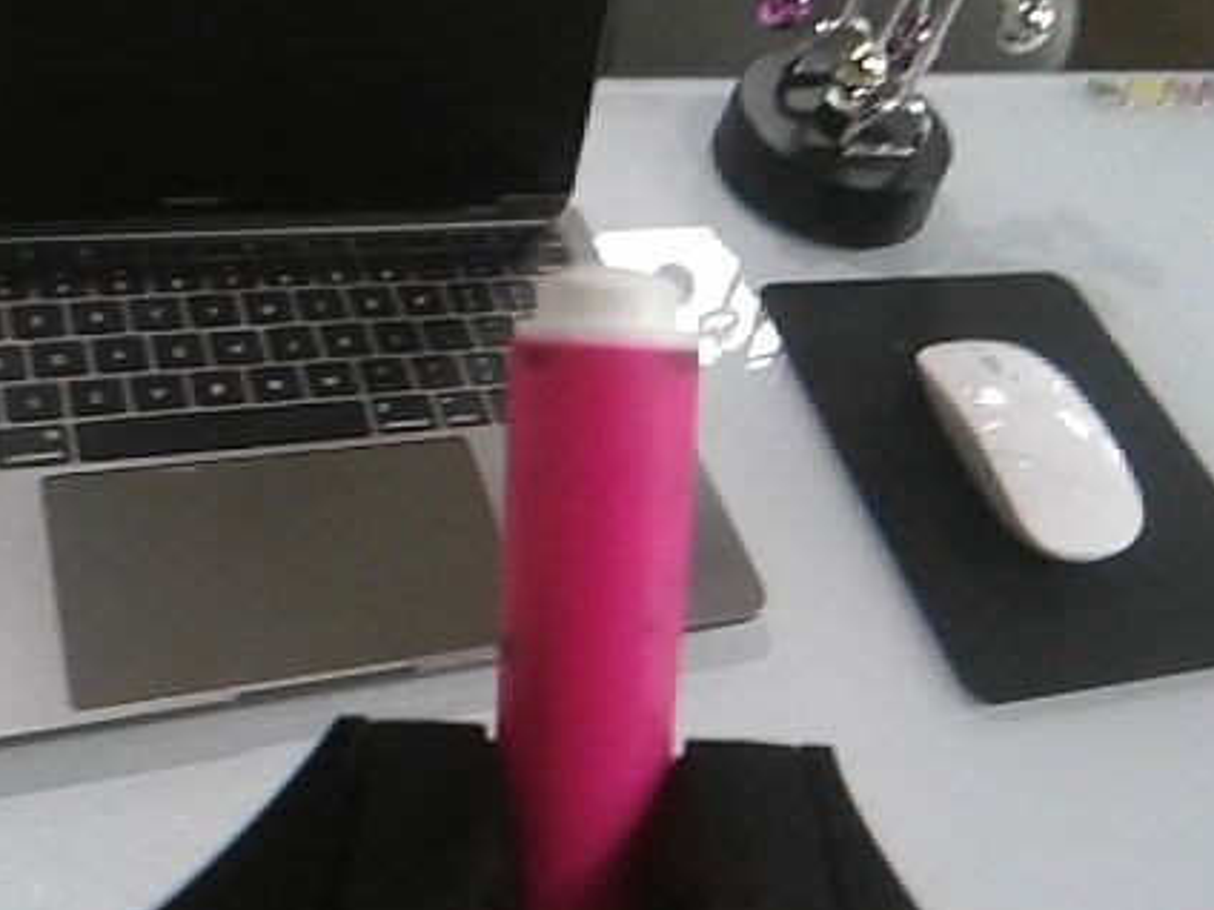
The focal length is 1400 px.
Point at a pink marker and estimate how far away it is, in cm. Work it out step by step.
Location: (599, 370)
Edges: (508, 768), (663, 773)
Span in the image = sqrt((663 - 508)^2 + (773 - 768)^2) = 155 px
Real span ≈ 1.2 cm
Distance = focal length * real span / span in the image = 1400 * 1.2 / 155 = 10.8 cm
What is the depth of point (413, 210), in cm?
55.3
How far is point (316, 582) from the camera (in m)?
0.429
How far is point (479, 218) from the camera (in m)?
0.560
